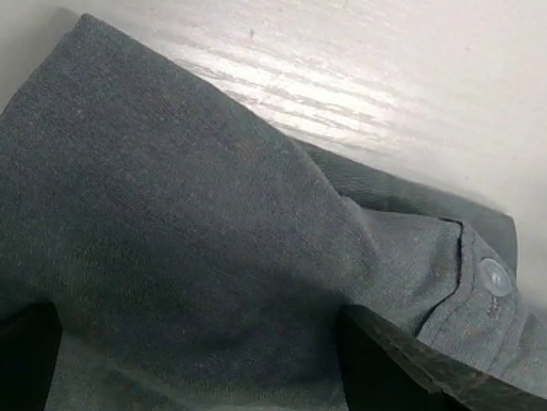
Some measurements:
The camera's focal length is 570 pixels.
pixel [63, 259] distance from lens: 0.129 m
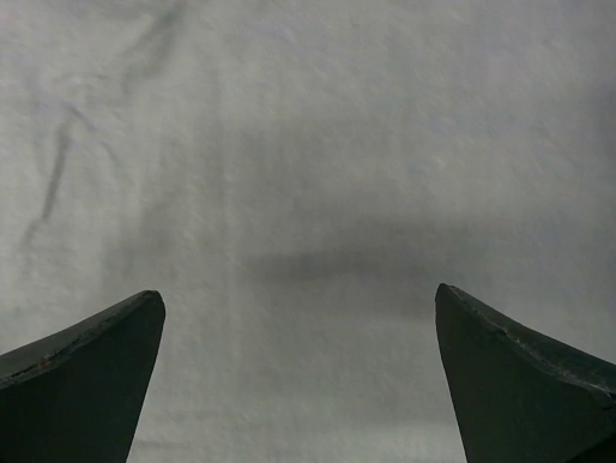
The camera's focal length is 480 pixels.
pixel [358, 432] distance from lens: 0.205 m
